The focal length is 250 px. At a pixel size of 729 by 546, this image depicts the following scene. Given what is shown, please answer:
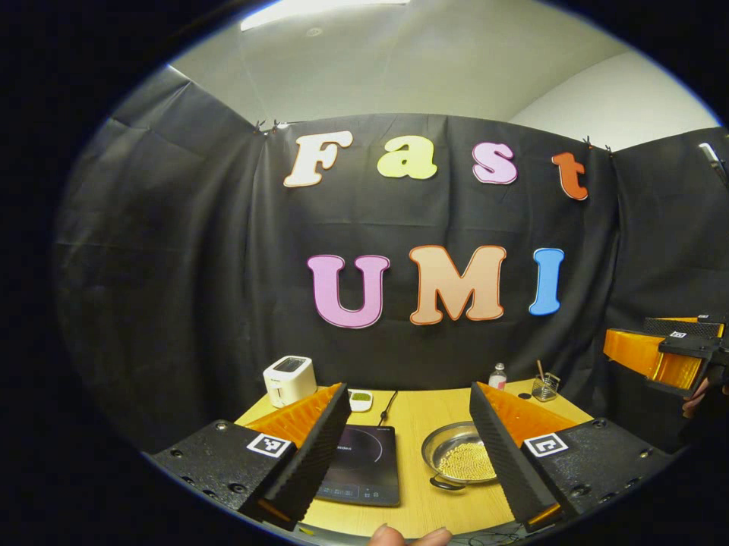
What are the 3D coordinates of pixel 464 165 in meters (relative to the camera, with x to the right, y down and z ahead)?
(0.350, -0.459, 0.764)

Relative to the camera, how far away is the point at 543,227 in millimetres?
709

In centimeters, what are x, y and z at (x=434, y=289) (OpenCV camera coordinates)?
(23.4, 6.2, 78.6)

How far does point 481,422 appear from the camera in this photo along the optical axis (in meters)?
0.099

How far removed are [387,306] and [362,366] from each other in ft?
0.926

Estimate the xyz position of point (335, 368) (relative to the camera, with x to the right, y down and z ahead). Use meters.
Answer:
(-0.126, 0.412, 0.871)

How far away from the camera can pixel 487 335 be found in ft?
2.506

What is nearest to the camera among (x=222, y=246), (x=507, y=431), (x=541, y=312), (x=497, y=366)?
(x=507, y=431)

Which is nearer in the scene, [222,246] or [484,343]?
[484,343]

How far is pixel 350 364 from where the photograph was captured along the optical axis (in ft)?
2.817

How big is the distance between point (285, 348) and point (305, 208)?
624 millimetres

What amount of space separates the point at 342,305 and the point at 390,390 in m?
0.416

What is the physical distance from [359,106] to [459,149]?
2.243ft

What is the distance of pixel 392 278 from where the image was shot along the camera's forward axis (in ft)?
2.690

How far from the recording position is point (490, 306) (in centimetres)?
75.2

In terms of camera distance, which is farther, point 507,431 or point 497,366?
point 497,366

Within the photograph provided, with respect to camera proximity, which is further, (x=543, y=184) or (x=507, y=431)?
(x=543, y=184)

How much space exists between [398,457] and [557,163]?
130.1cm

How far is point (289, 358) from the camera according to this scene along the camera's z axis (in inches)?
33.26

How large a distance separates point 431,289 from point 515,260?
32.9 cm

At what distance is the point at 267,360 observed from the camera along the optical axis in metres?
0.912

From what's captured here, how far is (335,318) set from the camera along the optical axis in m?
0.861

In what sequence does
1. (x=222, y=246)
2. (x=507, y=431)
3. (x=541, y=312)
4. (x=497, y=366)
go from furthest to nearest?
(x=222, y=246) → (x=541, y=312) → (x=497, y=366) → (x=507, y=431)
